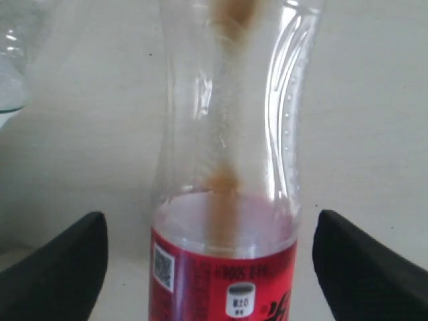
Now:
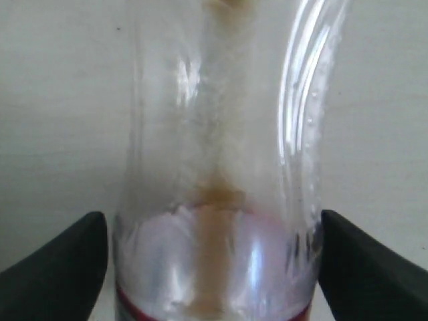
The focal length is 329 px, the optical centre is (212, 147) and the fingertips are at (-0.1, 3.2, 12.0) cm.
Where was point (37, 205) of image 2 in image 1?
[87, 190]
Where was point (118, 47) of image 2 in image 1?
[150, 68]
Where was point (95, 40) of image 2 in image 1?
[133, 63]
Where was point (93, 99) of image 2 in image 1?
[130, 107]
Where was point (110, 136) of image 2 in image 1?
[143, 135]
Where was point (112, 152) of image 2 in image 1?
[144, 148]
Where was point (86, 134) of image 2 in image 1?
[125, 134]
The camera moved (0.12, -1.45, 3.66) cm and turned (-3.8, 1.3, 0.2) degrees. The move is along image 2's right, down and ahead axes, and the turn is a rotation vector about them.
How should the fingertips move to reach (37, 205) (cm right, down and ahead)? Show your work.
Match in image 1: (87, 190)
Lens distortion: small
Without the rotation = (87, 190) rotated by (3.8, -1.3, -0.2) degrees = (79, 169)
Parallax in x = 79 - 37 = 42 px
Pixels from centre = 79 - 212 = -133 px
Depth = (focal length * move right - pixels from centre * move ahead) / parallax = (329 * 0.12 - (-133) * 3.66) / 42 = (39.48 - (-486.78)) / 42 = 526.26 / 42 = 12.5 cm
Right of the camera = (x - centre x) * depth / focal length = (37 - 212) * 12.5 / 329 = -6.6 cm
Down from the camera = (y - centre y) * depth / focal length = (205 - 147) * 12.5 / 329 = 2.2 cm
From the fingertips = (right, down, depth) - fingertips = (-6.6, 2.2, 12.5) - (-0.1, 3.2, 12.0) = (-6.5, -1.0, 0.5) cm
Between the fingers? no
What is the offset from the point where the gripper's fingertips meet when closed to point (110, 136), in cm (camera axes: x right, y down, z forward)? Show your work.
Match in image 1: (143, 135)
Lens distortion: small
Without the rotation = (143, 135) rotated by (3.8, -1.3, -0.2) degrees = (135, 113)
Parallax in x = 135 - 110 = 25 px
Pixels from centre = 135 - 212 = -77 px
Depth = (focal length * move right - pixels from centre * move ahead) / parallax = (329 * 0.12 - (-77) * 3.66) / 25 = (39.48 - (-281.82)) / 25 = 321.3 / 25 = 12.9 cm
Right of the camera = (x - centre x) * depth / focal length = (110 - 212) * 12.9 / 329 = -4.0 cm
Down from the camera = (y - centre y) * depth / focal length = (136 - 147) * 12.9 / 329 = -0.4 cm
From the fingertips = (right, down, depth) - fingertips = (-4.0, -0.4, 12.9) - (-0.1, 3.2, 12.0) = (-3.9, -3.6, 0.9) cm
Between the fingers? no
